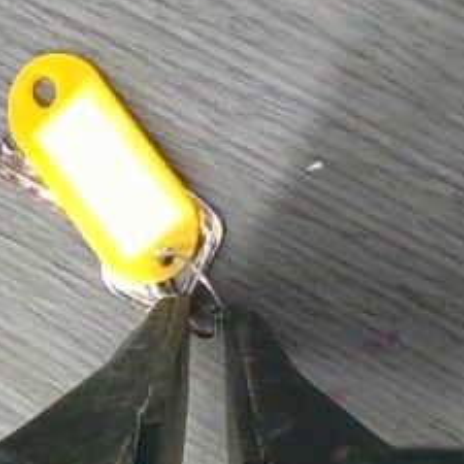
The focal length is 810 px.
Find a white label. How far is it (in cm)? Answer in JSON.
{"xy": [102, 170], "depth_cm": 14.9}
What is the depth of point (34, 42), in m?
0.154
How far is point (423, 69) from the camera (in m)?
0.130
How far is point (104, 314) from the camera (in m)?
0.162
